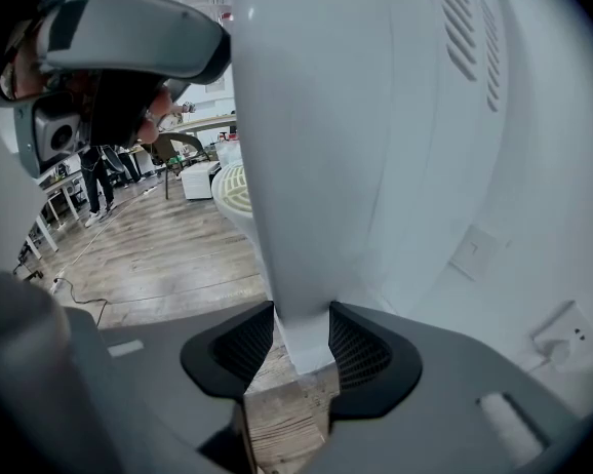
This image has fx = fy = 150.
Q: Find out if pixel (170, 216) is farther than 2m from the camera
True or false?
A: False.
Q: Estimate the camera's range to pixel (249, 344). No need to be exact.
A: 0.07m.
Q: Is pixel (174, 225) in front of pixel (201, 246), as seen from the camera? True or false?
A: False.
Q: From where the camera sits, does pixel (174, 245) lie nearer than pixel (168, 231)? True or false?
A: True.
